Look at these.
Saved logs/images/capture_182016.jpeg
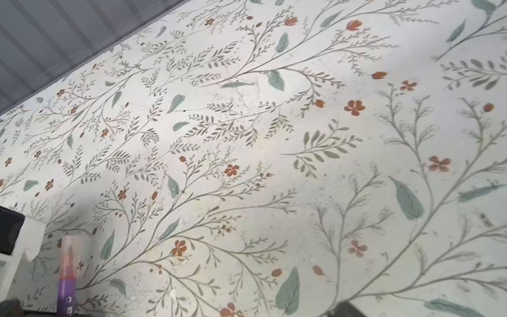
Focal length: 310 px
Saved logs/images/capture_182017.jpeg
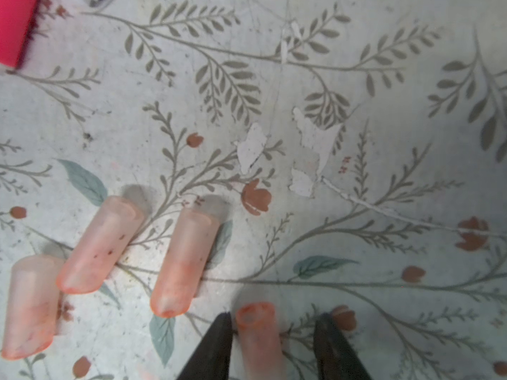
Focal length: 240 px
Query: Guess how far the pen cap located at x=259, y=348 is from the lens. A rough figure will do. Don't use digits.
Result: Nine centimetres.
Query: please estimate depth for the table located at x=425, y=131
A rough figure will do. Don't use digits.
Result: Eight centimetres.
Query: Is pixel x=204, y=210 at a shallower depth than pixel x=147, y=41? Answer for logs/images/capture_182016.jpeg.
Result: Yes.
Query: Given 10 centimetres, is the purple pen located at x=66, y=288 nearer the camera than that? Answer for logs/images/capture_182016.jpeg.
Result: No.
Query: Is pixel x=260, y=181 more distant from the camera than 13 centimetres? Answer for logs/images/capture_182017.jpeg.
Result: No.
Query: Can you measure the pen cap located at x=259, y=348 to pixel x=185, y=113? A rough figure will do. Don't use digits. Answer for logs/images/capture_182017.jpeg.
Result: Nine centimetres.
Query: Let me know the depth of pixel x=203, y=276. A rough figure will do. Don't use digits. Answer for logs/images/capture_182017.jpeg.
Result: Ten centimetres.
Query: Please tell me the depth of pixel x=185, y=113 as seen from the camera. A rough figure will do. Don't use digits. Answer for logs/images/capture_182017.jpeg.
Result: Ten centimetres.
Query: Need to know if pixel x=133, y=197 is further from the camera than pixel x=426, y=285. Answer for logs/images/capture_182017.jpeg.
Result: Yes.
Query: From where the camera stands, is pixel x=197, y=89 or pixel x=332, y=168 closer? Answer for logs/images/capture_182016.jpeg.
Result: Pixel x=332, y=168.
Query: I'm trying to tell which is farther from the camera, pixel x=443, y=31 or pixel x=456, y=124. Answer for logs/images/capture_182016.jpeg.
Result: Pixel x=443, y=31.
